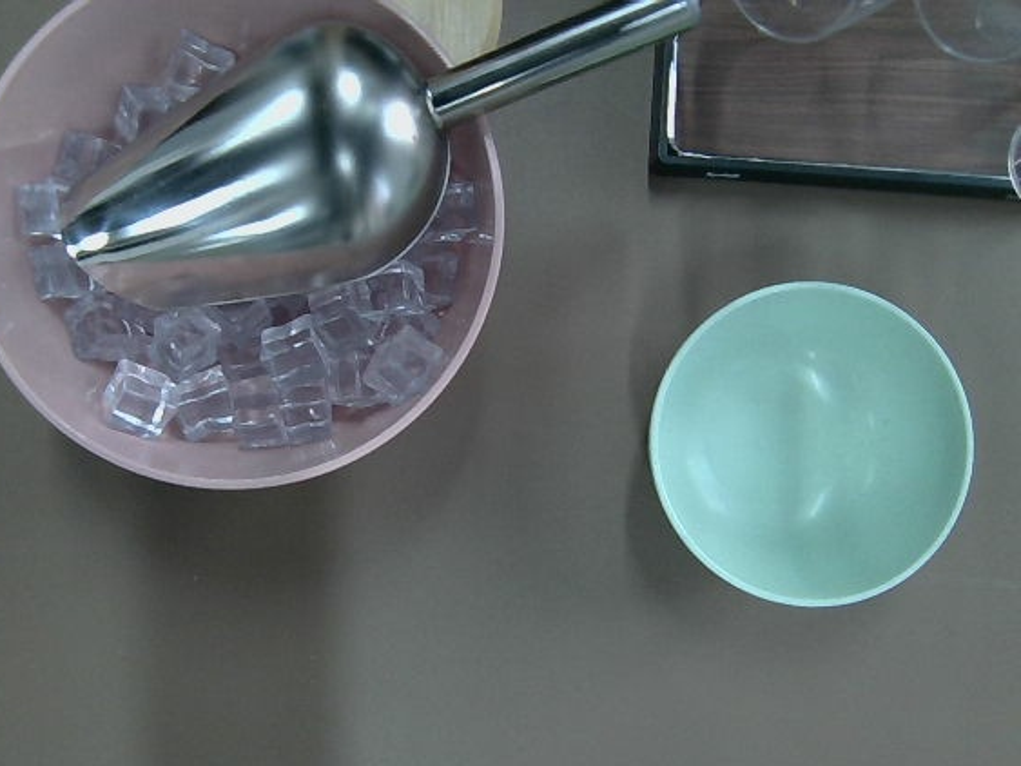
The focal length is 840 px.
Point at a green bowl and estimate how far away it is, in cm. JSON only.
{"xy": [813, 422], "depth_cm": 39.7}
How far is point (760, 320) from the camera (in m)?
0.37
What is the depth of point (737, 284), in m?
0.41
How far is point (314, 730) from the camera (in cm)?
39.7
